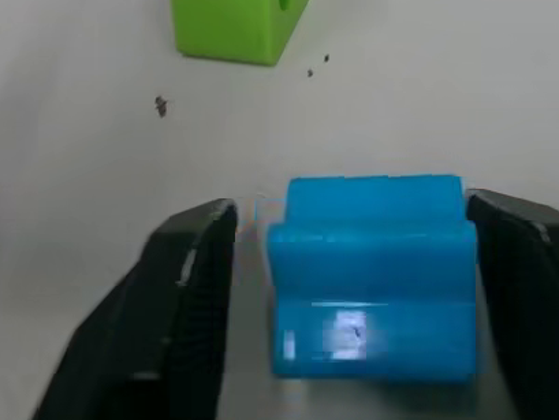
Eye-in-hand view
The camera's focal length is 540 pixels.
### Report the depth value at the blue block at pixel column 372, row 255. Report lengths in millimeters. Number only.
82

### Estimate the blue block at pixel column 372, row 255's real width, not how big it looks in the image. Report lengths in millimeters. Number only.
31

